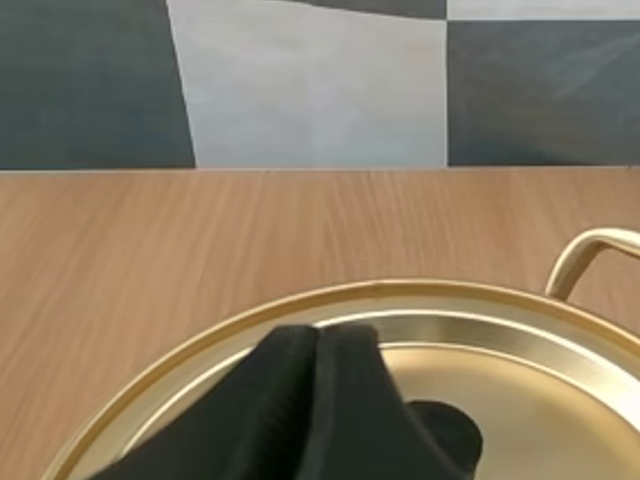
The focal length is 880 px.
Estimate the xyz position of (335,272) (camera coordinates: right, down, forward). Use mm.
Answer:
(8, 14, 395)

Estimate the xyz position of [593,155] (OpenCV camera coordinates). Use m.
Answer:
(0.147, -0.045, 0.455)

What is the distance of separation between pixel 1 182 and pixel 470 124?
0.818ft

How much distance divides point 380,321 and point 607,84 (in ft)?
0.82

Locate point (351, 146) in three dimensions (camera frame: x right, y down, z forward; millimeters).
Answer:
(18, -53, 491)

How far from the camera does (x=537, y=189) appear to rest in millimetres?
440

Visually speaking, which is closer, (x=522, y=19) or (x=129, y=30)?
(x=522, y=19)

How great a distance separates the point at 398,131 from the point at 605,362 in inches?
10.24

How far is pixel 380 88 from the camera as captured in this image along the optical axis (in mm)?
466

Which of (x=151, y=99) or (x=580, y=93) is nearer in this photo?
(x=580, y=93)

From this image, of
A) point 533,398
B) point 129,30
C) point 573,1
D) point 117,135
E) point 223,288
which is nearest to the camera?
point 533,398

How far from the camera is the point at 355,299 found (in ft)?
0.86

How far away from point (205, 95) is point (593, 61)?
219mm

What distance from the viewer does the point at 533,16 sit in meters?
0.43

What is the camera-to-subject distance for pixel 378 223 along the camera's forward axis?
0.42 metres

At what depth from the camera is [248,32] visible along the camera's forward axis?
0.47 m

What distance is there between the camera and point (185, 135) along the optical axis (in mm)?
526

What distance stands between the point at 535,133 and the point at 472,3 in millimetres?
78

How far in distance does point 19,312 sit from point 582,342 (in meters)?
0.25

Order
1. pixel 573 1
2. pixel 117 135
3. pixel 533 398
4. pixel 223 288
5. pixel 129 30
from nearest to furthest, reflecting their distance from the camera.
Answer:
pixel 533 398 → pixel 223 288 → pixel 573 1 → pixel 129 30 → pixel 117 135

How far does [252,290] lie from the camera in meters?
0.39

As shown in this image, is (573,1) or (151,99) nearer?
(573,1)

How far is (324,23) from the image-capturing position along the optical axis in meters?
0.46
